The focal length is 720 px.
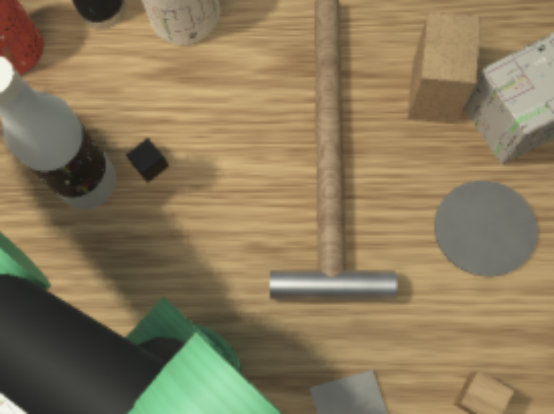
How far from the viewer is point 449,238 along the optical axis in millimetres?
672

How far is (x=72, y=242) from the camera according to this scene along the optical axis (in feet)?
2.252

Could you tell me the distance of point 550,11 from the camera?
737 millimetres

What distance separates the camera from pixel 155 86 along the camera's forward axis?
2.394ft

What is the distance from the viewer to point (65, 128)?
0.560m

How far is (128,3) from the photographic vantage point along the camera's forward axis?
758mm

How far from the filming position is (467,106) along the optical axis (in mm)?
700
